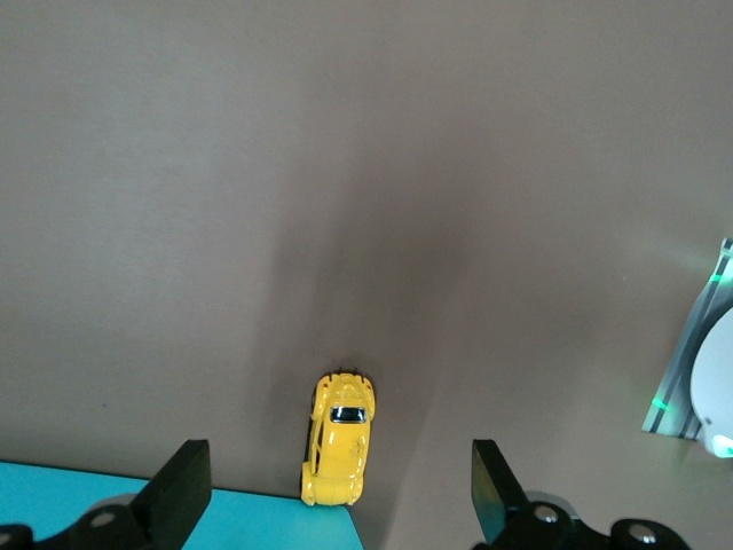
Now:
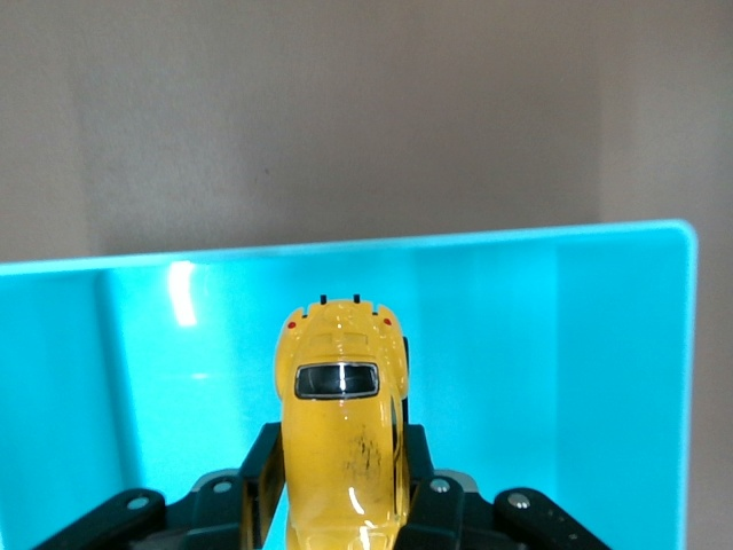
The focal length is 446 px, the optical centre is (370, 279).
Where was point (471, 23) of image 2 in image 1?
[324, 337]
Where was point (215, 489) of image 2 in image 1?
on the gripper
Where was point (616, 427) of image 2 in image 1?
out of view
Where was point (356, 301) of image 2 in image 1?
moved
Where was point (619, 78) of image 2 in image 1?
[444, 403]
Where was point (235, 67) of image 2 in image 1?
[98, 328]
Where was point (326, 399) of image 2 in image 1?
moved
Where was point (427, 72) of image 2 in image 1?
[272, 367]
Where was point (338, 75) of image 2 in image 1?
[190, 352]
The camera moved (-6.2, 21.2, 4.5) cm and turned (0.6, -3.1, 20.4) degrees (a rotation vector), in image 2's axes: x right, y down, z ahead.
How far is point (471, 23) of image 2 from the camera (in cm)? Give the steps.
Match in image 1: (324, 337)
Lens distortion: small
Without the rotation = (324, 337) rotated by (-0.6, 3.1, -20.4) degrees = (372, 350)
Disparity in y = 350 − 23 = 327 px
Pixels from centre = 350 − 279 = 71 px
Depth = (focal length × move down − pixels from centre × move ahead) ÷ disparity = (446 × 21.2 − 71 × 4.5) ÷ 327 = (9455.2 − 319.5) ÷ 327 = 9135.7 ÷ 327 = 27.9 cm
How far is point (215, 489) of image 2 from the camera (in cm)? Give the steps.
Match in image 1: it moves with the camera, so can't triangulate
Depth ≈ 11.5 cm
